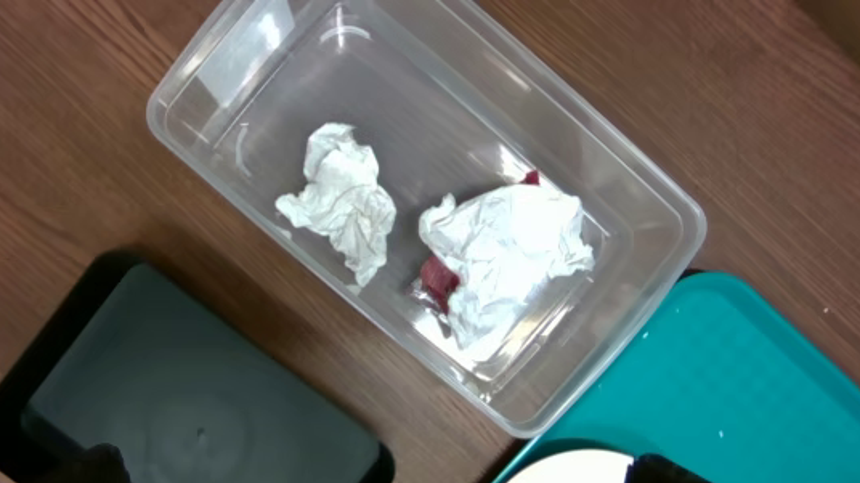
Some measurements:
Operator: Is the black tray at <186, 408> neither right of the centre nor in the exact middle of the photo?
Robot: yes
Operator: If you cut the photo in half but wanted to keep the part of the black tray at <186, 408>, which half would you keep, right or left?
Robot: left
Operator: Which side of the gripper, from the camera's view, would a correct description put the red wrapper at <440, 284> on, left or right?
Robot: right
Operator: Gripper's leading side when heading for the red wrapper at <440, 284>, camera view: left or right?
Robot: right
